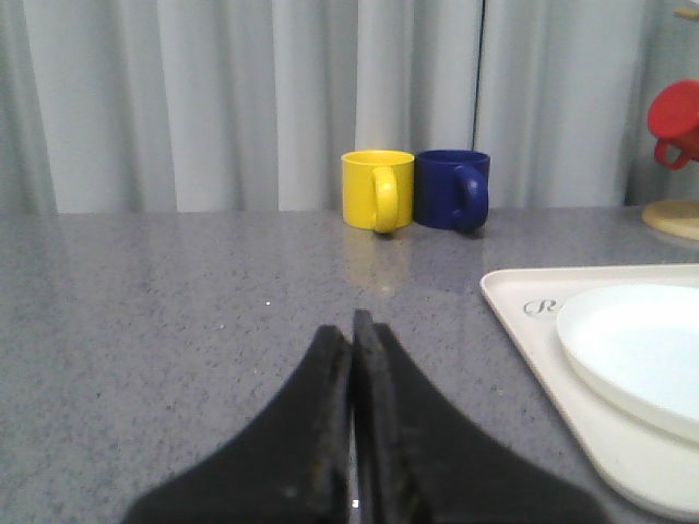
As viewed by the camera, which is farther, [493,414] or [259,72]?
[259,72]

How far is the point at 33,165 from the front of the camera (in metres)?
0.702

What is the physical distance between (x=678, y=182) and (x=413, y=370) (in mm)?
748

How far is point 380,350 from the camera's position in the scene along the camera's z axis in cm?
10.0

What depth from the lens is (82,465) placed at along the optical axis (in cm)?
27.3

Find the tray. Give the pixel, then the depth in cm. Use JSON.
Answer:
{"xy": [524, 329], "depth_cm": 39.8}

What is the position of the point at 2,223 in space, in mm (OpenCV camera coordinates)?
(-435, -18, 675)

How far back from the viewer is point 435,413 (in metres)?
0.077

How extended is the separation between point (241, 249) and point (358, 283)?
0.154 meters

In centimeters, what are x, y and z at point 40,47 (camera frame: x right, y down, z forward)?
(-36.8, -22.6, 64.1)

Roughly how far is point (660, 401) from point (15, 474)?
35.0 centimetres

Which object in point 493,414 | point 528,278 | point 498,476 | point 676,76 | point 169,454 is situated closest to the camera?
point 498,476

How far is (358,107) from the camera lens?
675 mm

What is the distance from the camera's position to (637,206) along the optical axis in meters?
0.700

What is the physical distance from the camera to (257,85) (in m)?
0.690

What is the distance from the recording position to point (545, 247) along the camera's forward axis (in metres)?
0.567

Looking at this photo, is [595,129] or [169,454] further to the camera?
[595,129]

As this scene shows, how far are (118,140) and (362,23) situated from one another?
13.57 inches
